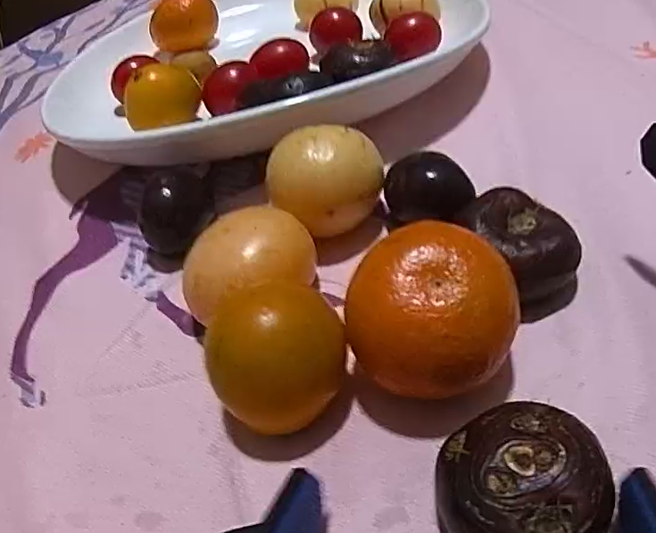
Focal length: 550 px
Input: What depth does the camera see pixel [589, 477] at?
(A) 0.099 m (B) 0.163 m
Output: (A)
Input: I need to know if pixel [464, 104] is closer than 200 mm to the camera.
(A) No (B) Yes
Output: (A)
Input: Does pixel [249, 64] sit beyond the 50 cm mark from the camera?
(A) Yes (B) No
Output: (B)
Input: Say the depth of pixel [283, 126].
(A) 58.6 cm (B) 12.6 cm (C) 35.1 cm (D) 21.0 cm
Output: (D)
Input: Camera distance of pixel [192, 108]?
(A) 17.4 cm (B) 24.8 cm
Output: (B)
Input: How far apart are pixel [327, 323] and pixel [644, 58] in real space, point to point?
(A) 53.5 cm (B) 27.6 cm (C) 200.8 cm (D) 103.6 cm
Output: (B)
